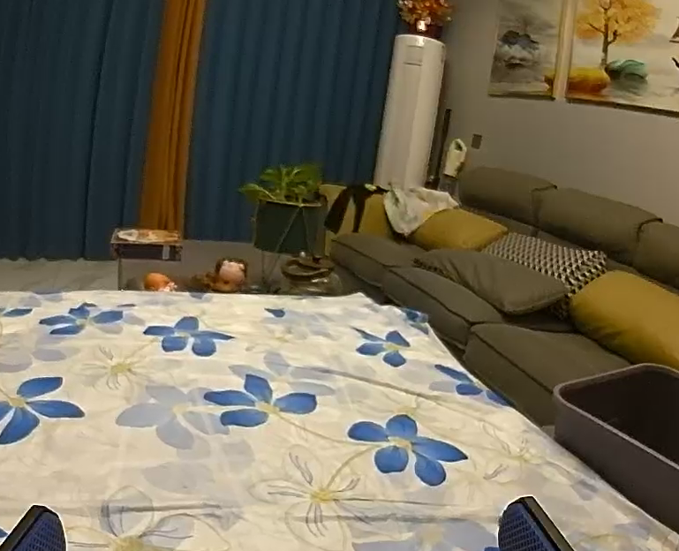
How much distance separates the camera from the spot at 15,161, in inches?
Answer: around 109.6 inches
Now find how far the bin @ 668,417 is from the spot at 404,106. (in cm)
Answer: around 316.1 centimetres
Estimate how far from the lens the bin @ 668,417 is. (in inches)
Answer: around 22.2 inches
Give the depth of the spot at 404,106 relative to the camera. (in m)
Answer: around 3.451 metres
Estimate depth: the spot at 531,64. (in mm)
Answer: around 2901 millimetres
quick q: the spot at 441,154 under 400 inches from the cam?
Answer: yes
